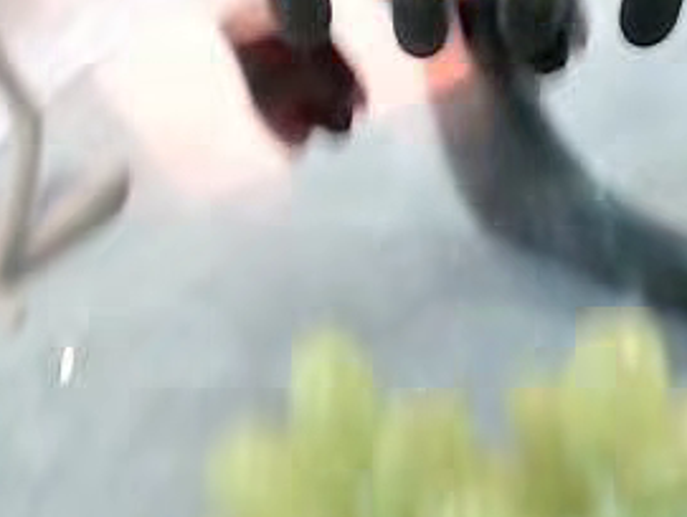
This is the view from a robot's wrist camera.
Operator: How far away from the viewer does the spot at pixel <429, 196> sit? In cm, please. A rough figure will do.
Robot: The camera is 33 centimeters from the spot at pixel <429, 196>.
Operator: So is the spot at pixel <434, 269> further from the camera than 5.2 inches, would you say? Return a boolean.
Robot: true
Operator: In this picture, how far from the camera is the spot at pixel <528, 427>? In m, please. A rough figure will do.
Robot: The depth is 0.16 meters.
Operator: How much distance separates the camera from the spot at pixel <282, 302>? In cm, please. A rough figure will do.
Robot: Close to 31 centimeters.
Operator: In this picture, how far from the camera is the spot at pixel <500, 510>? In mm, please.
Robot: I'd say 144 millimeters.
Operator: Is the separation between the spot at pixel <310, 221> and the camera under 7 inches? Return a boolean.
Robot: false
